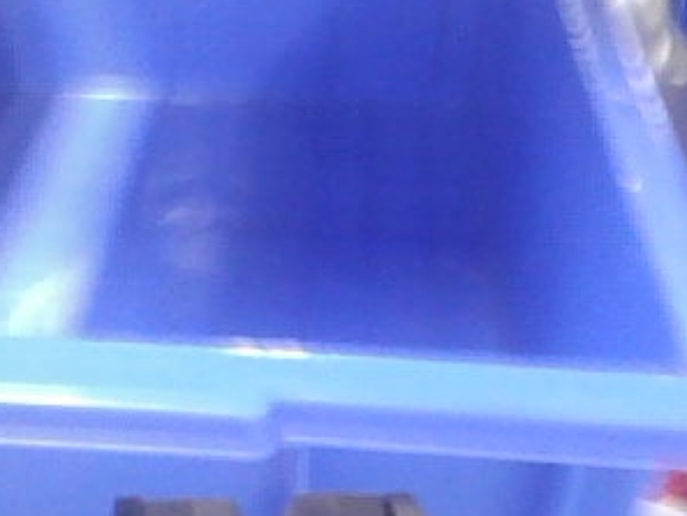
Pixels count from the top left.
lens-to-spot at pixel column 170, row 285 distance: 22.5 inches.
true distance the spot at pixel column 95, row 188 to the spot at pixel column 297, row 304: 6.0 inches.
the spot at pixel column 297, row 304 camera range: 22.2 inches.
camera-to-spot at pixel column 426, row 93 distance: 28.8 inches.
viewer distance to the spot at pixel column 95, row 188: 25.2 inches.
the spot at pixel column 137, row 510 → the spot at pixel column 170, row 285 length: 18.4 inches.
